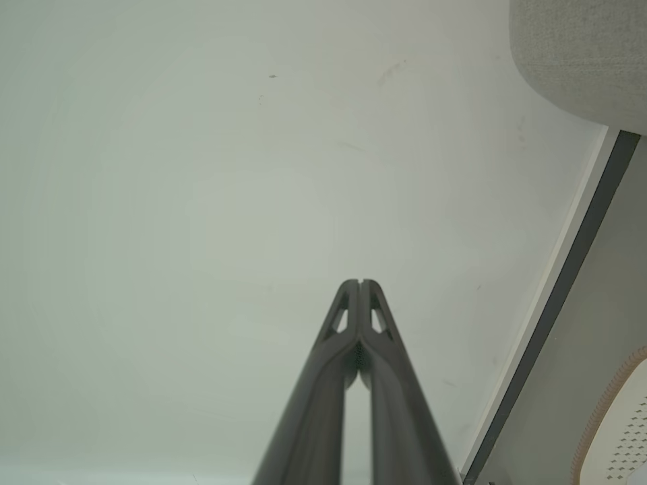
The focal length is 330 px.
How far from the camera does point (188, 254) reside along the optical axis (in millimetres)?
616

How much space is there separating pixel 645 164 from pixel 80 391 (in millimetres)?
1214

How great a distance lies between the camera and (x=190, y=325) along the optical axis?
0.68 meters

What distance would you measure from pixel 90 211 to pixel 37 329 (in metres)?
0.31

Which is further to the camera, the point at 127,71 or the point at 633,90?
the point at 127,71

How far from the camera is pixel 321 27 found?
18.26 inches

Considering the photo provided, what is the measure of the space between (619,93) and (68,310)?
880 mm

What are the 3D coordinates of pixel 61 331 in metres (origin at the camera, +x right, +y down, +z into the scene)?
(-0.530, 0.182, 0.700)

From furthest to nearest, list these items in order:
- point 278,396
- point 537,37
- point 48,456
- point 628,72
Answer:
1. point 48,456
2. point 278,396
3. point 537,37
4. point 628,72

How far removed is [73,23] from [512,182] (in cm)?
67.7

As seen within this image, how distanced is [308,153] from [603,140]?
477mm

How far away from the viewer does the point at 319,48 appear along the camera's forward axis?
47.4cm

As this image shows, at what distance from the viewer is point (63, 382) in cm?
76.0

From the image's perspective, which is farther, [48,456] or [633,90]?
[48,456]

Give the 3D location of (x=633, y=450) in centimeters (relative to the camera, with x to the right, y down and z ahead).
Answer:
(39.4, 26.6, 34.0)

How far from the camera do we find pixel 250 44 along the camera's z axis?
18.90 inches

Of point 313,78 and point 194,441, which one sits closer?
point 313,78

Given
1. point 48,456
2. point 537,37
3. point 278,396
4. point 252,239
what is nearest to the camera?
point 537,37

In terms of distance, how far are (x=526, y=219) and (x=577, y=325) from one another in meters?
0.26

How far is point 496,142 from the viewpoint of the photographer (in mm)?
502

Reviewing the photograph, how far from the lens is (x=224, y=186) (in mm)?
563

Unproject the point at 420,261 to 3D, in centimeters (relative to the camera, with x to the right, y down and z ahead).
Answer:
(17.8, 3.5, 59.4)

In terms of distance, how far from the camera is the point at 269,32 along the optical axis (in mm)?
472
